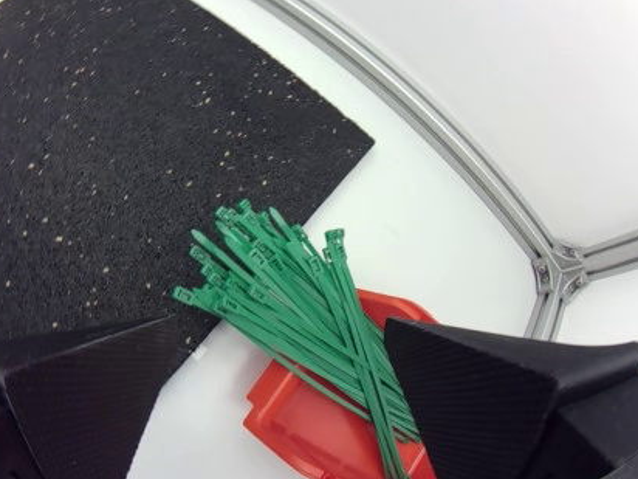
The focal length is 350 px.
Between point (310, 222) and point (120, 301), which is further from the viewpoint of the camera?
point (310, 222)

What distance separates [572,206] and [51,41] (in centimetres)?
75.6

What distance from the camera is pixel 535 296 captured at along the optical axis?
0.478 metres

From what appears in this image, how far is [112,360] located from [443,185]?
1.511 feet

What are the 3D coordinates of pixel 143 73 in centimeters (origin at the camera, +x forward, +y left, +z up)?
(33.6, 19.8, 19.2)

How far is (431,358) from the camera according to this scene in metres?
0.081

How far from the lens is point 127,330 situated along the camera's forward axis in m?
0.071

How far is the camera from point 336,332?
27.5 centimetres

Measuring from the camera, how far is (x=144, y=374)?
0.079m

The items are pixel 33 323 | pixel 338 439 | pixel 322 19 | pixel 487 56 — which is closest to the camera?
pixel 33 323

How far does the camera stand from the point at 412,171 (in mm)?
443

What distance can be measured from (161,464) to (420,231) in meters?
0.382

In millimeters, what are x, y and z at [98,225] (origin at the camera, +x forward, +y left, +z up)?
(283, 205, 13)

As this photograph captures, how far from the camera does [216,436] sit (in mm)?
282

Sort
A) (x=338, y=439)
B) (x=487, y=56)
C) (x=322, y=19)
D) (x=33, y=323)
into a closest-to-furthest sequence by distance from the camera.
1. (x=33, y=323)
2. (x=338, y=439)
3. (x=487, y=56)
4. (x=322, y=19)

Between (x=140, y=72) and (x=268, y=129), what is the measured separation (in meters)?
0.169

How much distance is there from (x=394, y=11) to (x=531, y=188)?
31.7 centimetres

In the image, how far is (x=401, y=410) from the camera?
0.318 meters

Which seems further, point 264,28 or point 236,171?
point 264,28

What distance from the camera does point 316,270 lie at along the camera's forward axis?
263mm

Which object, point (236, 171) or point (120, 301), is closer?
point (120, 301)

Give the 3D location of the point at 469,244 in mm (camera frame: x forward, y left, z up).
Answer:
(449, -206, -7)

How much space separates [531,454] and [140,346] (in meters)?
0.089
